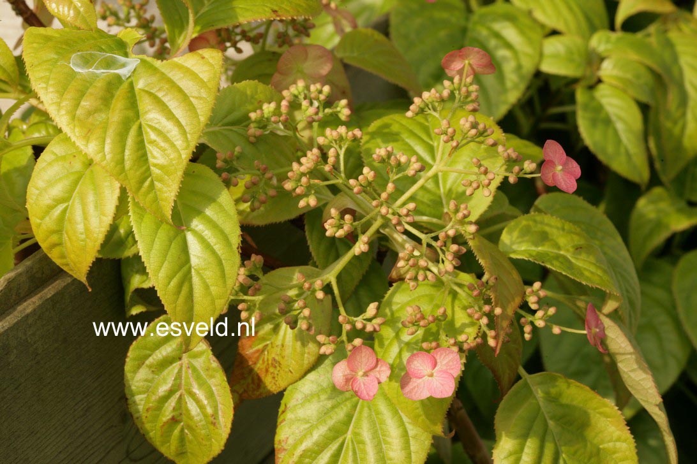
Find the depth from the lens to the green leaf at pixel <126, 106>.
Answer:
Roughly 38.0 cm.
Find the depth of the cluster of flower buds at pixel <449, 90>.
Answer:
Roughly 44.3 cm.
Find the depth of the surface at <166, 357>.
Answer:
Roughly 44.6 cm.
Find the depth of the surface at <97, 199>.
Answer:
Roughly 40.2 cm.
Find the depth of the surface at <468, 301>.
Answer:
Roughly 42.6 cm.
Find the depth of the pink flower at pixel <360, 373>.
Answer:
Roughly 40.8 cm.
